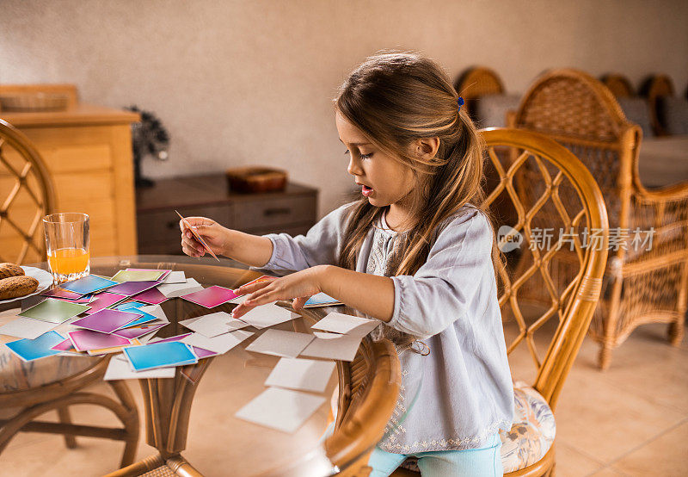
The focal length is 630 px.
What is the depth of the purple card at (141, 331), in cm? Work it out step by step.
Edges: (113, 334), (169, 323)
Real size ≈ 7.8 cm
Apparent size = √((169 − 113)² + (334 − 323)²) = 57 px
Distance from the camera = focal length × real size / apparent size = 630 × 7.8 / 57 = 86.2 cm
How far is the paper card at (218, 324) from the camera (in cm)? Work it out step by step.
Edges: (179, 323), (248, 325)
Real size ≈ 10.0 cm
Apparent size = √((248 − 179)² + (325 − 323)²) = 69 px
Distance from the camera = focal length × real size / apparent size = 630 × 10.0 / 69 = 91.3 cm
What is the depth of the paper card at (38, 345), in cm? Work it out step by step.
Edges: (12, 351), (64, 338)
Real size ≈ 7.2 cm
Apparent size = √((64 − 12)² + (351 − 338)²) = 54 px
Distance from the camera = focal length × real size / apparent size = 630 × 7.2 / 54 = 84.0 cm
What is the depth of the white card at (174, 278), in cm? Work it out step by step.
Edges: (162, 281), (186, 281)
Real size ≈ 4.2 cm
Apparent size = 186 − 162 = 24 px
Distance from the camera = focal length × real size / apparent size = 630 × 4.2 / 24 = 110.2 cm
